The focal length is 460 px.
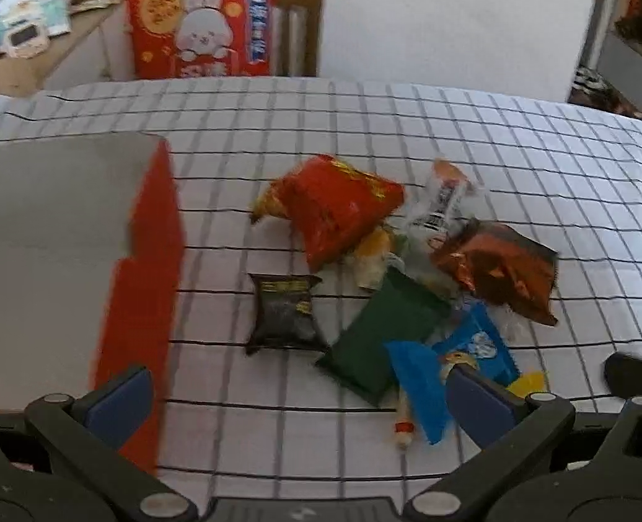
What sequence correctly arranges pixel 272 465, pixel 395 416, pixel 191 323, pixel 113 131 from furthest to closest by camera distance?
pixel 113 131 > pixel 191 323 > pixel 395 416 > pixel 272 465

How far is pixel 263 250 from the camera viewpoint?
38.1cm

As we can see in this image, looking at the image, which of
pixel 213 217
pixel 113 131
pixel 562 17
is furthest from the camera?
pixel 562 17

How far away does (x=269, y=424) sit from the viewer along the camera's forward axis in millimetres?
278

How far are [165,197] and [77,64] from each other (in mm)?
599

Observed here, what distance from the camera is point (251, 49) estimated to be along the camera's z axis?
101.5cm

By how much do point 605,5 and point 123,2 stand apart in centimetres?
288.1

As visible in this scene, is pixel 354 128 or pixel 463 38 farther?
pixel 463 38

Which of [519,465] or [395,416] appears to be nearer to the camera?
[519,465]

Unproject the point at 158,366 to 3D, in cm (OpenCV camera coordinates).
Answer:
(-10.2, 6.7, 27.6)

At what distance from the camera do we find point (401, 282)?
1.064 ft

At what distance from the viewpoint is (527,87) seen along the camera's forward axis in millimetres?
1247

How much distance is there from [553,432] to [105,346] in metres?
0.183

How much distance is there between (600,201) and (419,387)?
0.354 metres

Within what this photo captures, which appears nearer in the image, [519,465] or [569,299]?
[519,465]

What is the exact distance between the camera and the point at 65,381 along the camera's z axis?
28.0cm

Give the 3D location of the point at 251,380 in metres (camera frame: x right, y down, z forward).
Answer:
(-0.045, 0.079, 0.298)

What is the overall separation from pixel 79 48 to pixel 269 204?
0.623 m

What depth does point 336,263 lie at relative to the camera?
374 millimetres

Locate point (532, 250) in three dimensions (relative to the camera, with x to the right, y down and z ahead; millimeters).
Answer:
(158, -8, 323)

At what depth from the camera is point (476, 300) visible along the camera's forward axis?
13.42 inches

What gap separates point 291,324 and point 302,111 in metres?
0.326

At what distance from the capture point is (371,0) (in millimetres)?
1058
